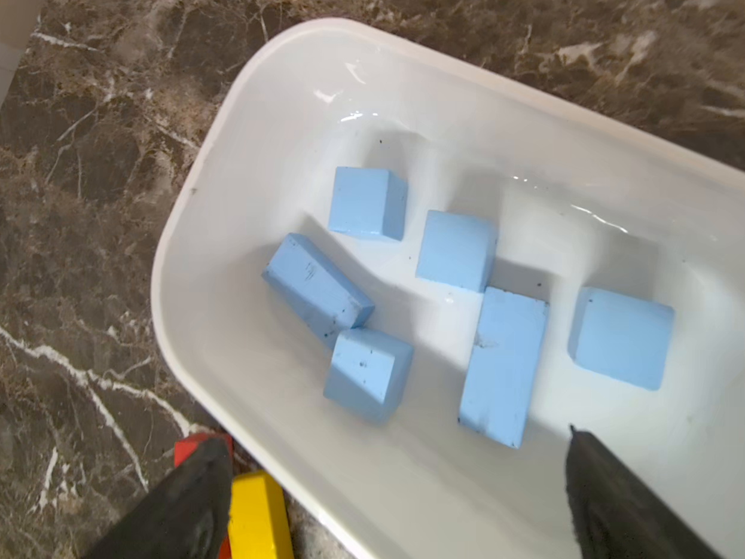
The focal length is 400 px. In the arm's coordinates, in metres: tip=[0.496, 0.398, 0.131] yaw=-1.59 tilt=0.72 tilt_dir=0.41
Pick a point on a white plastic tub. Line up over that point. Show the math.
White plastic tub: at (199, 219)
Spot straight below the gripper: (470, 385)
Offset right in the picture ≈ -0.125 m
Offset up in the picture ≈ 0.072 m
Picture right, in the arm's axes = (cos(yaw), sin(yaw)) = (cos(-1.59), sin(-1.59)) = (-0.019, -1.000)
Picture up, in the arm's axes = (-sin(yaw), cos(yaw)) = (1.000, -0.019)
Move = offset right × picture right + offset up × picture up = -0.125 × (-0.019, -1.000) + 0.072 × (1.000, -0.019) = (0.074, 0.124) m
Goal = tip + move = (0.496, 0.398) + (0.074, 0.124) = (0.570, 0.522) m
Length of the move = √(0.074² + 0.124²) = 0.144 m
Lined up to begin with (within 0.02 m)? 0.144 ≥ 0.02, so no
